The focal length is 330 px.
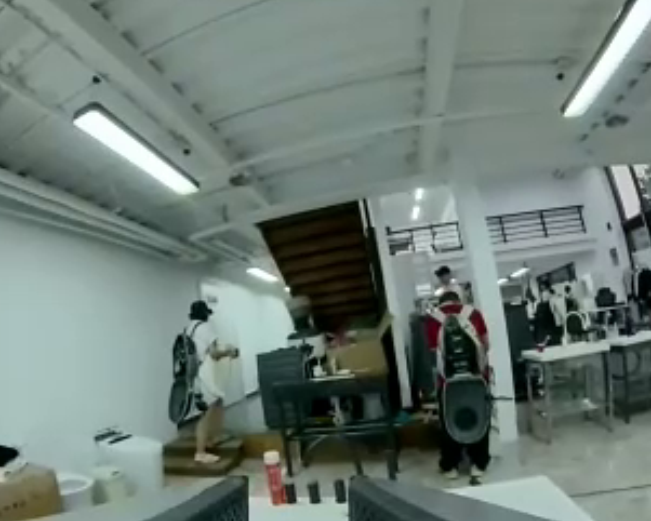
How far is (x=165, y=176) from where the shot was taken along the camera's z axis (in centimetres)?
224.3

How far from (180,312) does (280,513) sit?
11.512 ft

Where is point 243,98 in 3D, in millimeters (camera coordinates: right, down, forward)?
(-546, -1127, 2165)

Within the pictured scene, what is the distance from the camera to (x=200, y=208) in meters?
3.58

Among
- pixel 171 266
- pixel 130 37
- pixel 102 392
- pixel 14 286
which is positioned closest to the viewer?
pixel 130 37

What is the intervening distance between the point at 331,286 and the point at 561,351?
293.5 cm

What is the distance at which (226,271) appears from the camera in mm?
5180

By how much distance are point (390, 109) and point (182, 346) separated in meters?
2.91

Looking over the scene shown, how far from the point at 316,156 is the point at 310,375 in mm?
2115

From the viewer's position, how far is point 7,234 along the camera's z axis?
6.599 feet

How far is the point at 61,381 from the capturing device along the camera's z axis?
216.4 cm

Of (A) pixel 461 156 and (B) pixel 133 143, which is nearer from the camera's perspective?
(B) pixel 133 143

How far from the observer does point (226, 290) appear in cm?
512.8

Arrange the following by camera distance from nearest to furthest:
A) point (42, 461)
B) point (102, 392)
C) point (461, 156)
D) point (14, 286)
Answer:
point (42, 461)
point (14, 286)
point (102, 392)
point (461, 156)

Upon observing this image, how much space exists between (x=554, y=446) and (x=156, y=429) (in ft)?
13.07

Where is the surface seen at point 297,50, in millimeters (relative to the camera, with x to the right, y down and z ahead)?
(-154, -1266, 1861)

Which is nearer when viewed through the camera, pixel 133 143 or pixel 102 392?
pixel 133 143

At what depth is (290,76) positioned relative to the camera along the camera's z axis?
6.783ft

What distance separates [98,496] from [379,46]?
11.519 ft

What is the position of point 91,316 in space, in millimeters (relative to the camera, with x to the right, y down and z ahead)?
(-2232, 471, 2689)

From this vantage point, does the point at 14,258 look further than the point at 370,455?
No

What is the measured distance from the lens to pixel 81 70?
153.3 centimetres

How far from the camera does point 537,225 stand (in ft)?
15.62
